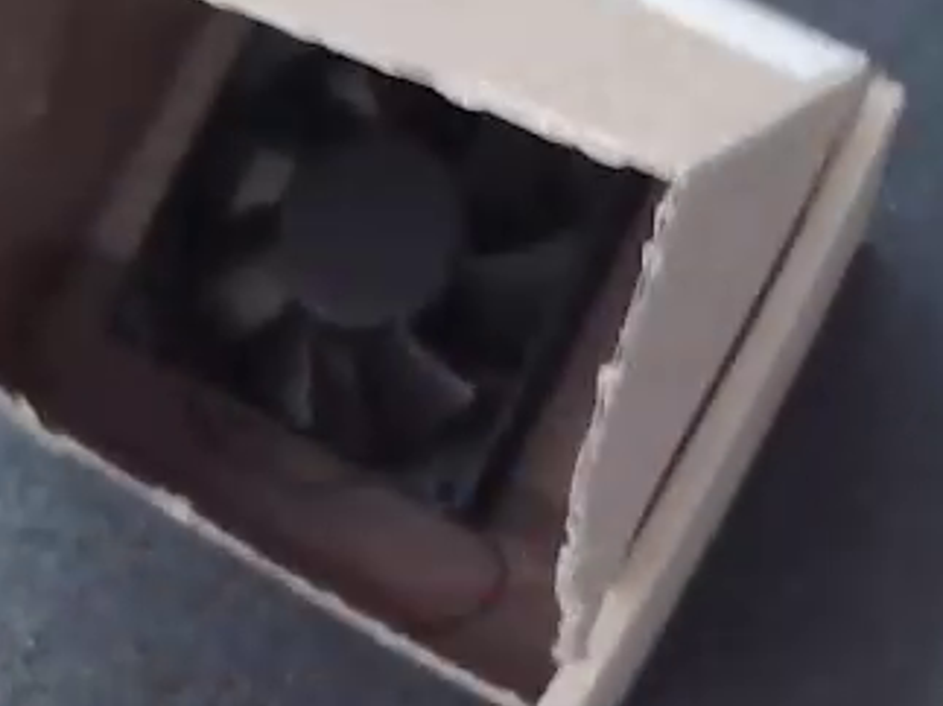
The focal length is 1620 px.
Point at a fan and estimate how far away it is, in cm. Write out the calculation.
Position in the image: (375, 261)
Edge pixels: (182, 167), (562, 352)
Apparent size = √((562 − 182)² + (352 − 167)²) = 423 px
Real size ≈ 9.6 cm
Depth = focal length × real size / apparent size = 1620 × 9.6 / 423 = 36.8 cm
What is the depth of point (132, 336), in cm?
36.5
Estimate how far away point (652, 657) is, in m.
0.349
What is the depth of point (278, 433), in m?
0.367
